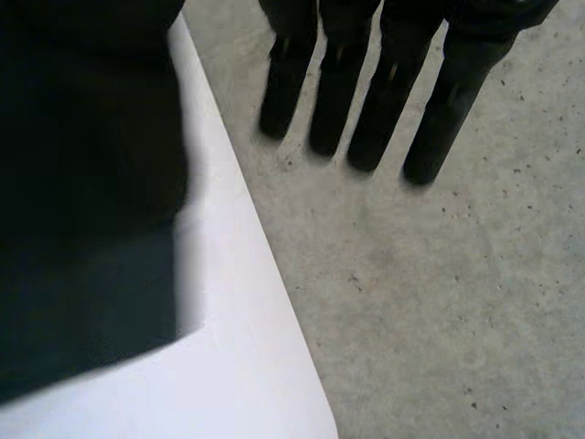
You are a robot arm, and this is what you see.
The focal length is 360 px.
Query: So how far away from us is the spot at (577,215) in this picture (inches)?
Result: The depth is 18.6 in.
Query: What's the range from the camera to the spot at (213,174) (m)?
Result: Looks like 0.458 m.
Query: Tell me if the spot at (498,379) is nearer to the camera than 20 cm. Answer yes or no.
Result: No
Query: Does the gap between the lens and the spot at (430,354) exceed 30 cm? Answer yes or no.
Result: Yes
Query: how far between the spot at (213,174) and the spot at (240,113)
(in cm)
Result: Around 15.6 cm, point to point.
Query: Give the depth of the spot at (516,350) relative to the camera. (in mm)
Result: Somewhere near 504 mm.
